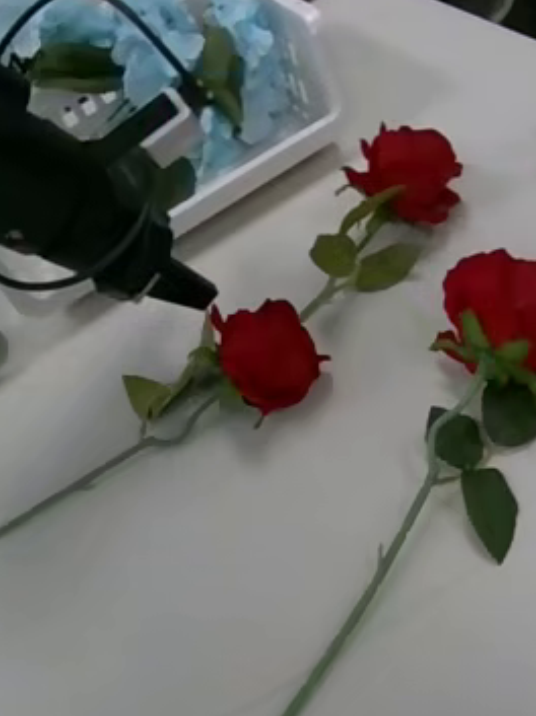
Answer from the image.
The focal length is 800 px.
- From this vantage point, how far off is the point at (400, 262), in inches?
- 24.0 in
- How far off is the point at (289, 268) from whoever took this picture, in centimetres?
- 67.3 cm
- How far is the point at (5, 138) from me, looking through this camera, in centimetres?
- 46.3 cm
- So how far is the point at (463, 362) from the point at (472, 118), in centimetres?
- 29.7 cm
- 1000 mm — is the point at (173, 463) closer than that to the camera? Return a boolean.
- true
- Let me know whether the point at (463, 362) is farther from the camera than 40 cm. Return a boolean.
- true
